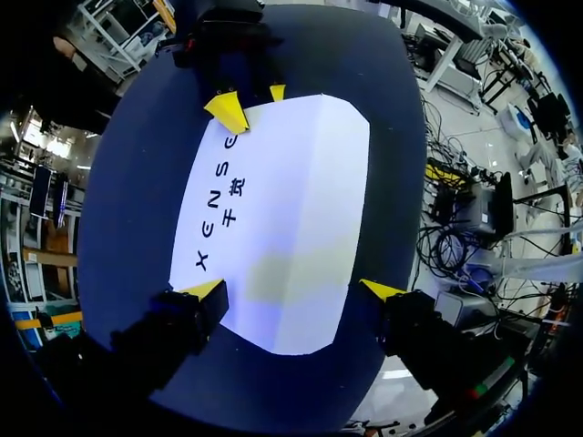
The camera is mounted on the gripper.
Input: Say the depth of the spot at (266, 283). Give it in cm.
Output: 11.3 cm
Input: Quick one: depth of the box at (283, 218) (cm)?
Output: 11.6 cm
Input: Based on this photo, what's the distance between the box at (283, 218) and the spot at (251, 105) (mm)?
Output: 192 mm
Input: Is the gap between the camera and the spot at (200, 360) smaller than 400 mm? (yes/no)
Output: yes
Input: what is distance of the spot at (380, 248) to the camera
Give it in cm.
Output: 18.8 cm
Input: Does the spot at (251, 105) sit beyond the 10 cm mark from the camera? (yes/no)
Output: yes
